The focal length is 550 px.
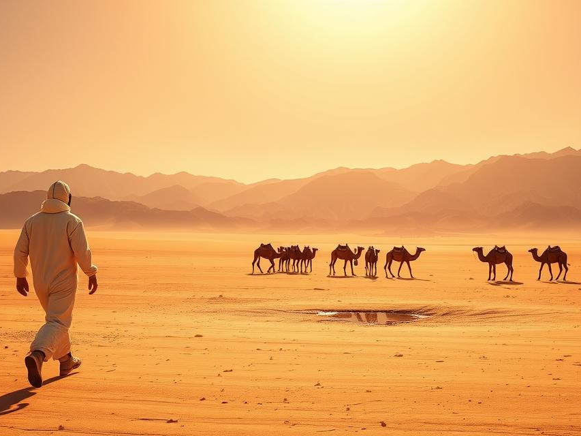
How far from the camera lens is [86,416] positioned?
19.9 ft

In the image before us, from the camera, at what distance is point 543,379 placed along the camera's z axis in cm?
749

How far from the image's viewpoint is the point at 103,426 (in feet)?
18.9

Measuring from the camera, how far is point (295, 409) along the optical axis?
632 cm

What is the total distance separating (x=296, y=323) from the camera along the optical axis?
13343 mm

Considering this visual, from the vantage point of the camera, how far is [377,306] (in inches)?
646

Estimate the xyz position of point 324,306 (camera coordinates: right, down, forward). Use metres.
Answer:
(1.02, 2.66, 16.30)

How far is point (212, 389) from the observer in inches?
280

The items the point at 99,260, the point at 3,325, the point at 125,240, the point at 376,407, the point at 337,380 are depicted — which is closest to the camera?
the point at 376,407

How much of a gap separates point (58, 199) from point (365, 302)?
452 inches

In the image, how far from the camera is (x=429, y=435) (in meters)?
5.47

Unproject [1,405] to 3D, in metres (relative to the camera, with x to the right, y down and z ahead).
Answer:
(-3.37, 2.18, 6.43)

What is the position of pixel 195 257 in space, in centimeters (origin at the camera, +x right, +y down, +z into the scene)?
(-757, 314, 4387)

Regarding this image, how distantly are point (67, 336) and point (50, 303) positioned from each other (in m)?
0.53

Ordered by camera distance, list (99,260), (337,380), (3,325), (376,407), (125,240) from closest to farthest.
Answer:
(376,407), (337,380), (3,325), (99,260), (125,240)

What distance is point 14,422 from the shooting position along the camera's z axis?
583 cm

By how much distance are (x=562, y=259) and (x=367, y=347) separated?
19654 mm

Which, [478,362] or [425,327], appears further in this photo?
[425,327]

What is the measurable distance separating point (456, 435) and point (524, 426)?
0.82 meters

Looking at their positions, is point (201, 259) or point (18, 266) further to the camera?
point (201, 259)

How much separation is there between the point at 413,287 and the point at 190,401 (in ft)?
55.1

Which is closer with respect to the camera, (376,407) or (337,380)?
(376,407)

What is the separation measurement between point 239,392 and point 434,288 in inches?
637
